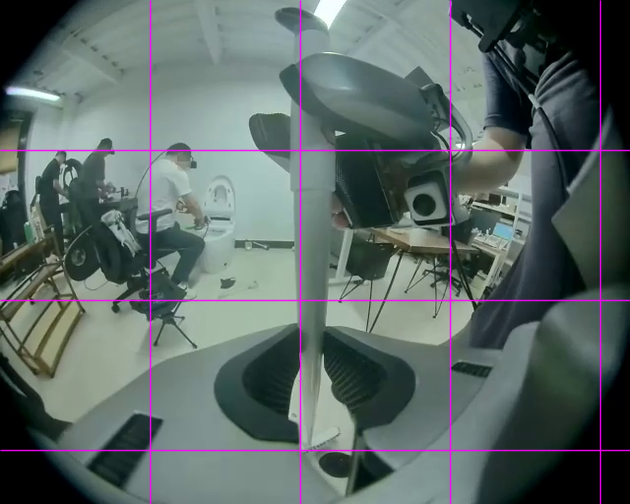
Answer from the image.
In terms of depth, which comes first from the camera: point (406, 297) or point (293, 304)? point (293, 304)
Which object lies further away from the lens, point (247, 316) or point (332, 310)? point (332, 310)
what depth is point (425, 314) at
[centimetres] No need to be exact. 119 cm
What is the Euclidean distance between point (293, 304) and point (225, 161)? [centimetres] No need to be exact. 189 cm
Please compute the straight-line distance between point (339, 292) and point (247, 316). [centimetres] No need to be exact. 86 cm
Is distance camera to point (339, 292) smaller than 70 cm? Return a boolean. false
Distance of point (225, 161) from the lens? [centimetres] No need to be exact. 161 cm
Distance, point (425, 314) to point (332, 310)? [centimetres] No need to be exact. 98 cm
